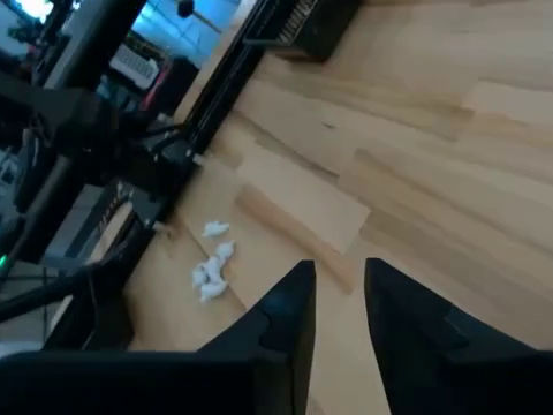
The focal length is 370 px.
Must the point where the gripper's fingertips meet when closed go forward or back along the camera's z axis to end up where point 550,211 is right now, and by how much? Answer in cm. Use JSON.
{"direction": "forward", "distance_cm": 8.7}

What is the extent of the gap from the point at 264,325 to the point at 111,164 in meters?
0.46

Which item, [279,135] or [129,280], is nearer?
[279,135]

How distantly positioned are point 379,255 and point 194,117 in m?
0.38

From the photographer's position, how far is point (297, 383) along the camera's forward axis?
7.6 centimetres

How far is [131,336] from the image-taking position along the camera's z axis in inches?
18.42

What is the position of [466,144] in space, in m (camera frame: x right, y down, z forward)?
(0.131, -0.043, 0.248)

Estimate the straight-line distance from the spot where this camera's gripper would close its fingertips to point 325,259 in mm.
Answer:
193

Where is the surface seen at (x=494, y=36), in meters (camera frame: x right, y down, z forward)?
(0.162, -0.127, 0.265)

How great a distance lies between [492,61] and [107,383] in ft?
1.00

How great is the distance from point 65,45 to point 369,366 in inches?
38.94

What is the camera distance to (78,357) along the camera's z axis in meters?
0.04

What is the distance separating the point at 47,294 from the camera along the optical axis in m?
0.50

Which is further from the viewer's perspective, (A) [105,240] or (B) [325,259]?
(A) [105,240]

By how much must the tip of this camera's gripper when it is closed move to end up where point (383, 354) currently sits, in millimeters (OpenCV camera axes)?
(6, 16, -20)

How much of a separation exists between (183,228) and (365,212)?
0.27 meters

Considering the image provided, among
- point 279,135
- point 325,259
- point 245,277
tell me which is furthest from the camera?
point 279,135

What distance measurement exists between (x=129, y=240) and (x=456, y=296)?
1.462 ft

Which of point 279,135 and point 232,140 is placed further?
point 232,140

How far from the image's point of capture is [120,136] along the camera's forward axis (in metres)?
0.47

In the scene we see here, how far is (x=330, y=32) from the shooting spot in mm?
392

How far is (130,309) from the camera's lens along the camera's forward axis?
50.1 cm

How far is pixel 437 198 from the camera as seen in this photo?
24.8cm

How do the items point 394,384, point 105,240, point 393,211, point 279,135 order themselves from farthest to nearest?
point 105,240 > point 279,135 > point 393,211 > point 394,384

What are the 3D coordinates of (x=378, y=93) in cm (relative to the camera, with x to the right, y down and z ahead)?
(9.2, -10.1, 32.9)

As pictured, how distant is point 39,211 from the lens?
2.772 feet

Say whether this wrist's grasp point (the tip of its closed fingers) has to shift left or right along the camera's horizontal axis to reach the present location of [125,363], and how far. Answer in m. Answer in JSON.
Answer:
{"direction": "left", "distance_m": 0.033}
